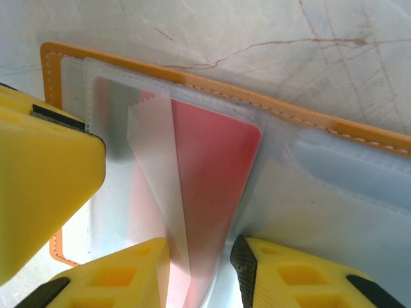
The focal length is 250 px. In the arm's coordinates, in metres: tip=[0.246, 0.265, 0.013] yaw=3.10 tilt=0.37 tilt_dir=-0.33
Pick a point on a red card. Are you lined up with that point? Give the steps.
Red card: pixel (212, 154)
Where the gripper would land: (206, 250)
Error right in the image: about 0.004 m
Error up in the image: about 0.039 m
Image right, in the arm's axes = (cos(yaw), sin(yaw)) = (cos(3.10), sin(3.10)) = (-0.999, 0.042)
Image up, in the arm's axes = (-sin(yaw), cos(yaw)) = (-0.042, -0.999)
Move = error right * image right + error up * image up = 0.004 * (-0.999, 0.042) + 0.039 * (-0.042, -0.999) = (-0.006, -0.039) m
New position = tip + move = (0.246, 0.265) + (-0.006, -0.039) = (0.240, 0.226) m
Length of the move = sqrt((-0.006)^2 + (-0.039)^2) = 0.039 m
Lined up (within 0.02 m)? 0.039 >= 0.02, so no
